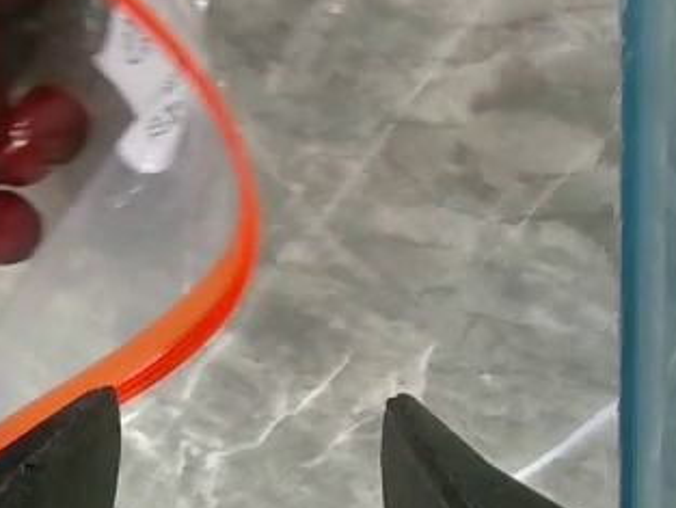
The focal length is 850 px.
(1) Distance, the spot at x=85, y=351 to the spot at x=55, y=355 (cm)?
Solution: about 2.0 cm
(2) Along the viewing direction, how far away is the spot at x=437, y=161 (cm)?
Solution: about 18.9 cm
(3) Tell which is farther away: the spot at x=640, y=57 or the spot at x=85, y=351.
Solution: the spot at x=85, y=351
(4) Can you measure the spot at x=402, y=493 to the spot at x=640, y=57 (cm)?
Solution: about 9.0 cm
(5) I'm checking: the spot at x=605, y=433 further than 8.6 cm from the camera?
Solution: yes
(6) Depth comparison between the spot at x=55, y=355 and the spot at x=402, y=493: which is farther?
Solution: the spot at x=55, y=355
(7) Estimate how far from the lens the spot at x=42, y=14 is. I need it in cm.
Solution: about 23.6 cm
